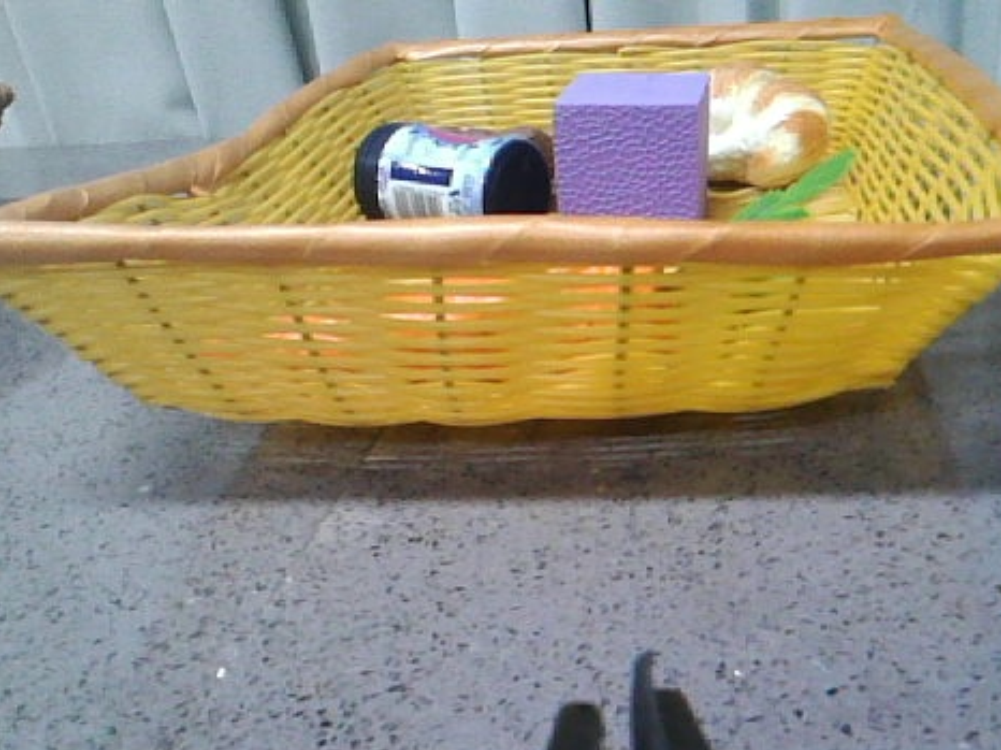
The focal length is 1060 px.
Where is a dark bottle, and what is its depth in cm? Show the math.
Location: (447, 172)
Edges: (355, 170), (550, 170)
Span in pixels = 550 - 355 = 195 px
True span ≈ 8.7 cm
Distance from the camera = focal length × true span / span in pixels = 1060 × 8.7 / 195 = 47.3 cm
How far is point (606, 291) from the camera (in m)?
0.25
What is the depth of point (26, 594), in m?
0.28
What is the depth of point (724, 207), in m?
0.50
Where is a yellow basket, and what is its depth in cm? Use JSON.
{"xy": [568, 325], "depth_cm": 26.3}
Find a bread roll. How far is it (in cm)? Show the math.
Location: (765, 125)
Edges: (770, 71), (770, 188)
Span in pixels = 188 - 71 = 117 px
True span ≈ 5.8 cm
Distance from the camera = focal length × true span / span in pixels = 1060 × 5.8 / 117 = 52.5 cm
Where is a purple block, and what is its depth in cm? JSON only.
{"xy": [632, 145], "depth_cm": 43.0}
